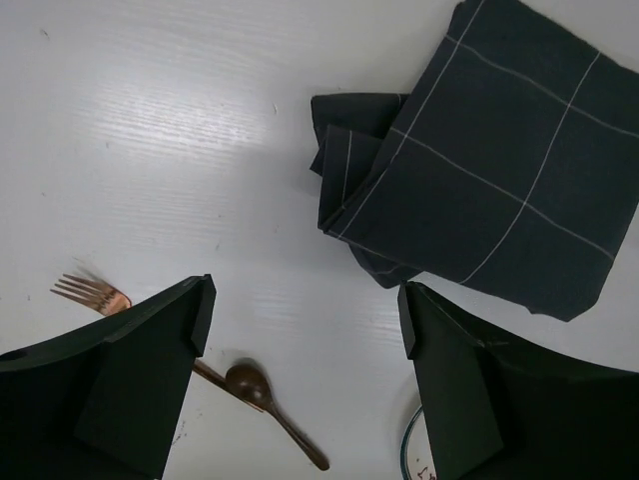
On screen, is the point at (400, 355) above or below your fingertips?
Below
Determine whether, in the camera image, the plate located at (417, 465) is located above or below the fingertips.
Below
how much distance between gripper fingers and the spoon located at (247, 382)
~24.0 centimeters
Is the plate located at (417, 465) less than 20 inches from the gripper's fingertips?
Yep
